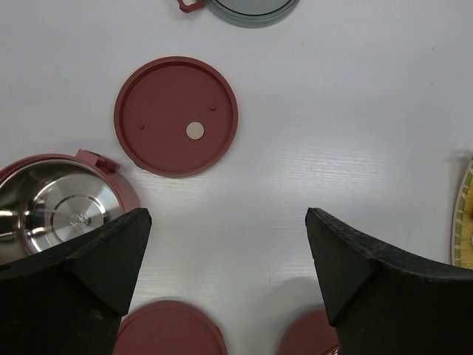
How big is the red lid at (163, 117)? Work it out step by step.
Physical size ≈ 14.3 cm
Edges: (114, 117), (237, 117)
Size in the image = 237 - 114 = 123 px
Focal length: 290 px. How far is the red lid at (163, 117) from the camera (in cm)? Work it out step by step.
Distance = focal length × physical size / size in the image = 290 × 14.3 / 123 = 33.7 cm
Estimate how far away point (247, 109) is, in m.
0.361
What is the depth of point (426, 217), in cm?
37.8
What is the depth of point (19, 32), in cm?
34.0
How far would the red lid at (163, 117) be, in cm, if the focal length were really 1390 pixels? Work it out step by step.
Distance = focal length × physical size / size in the image = 1390 × 14.3 / 123 = 161.6 cm
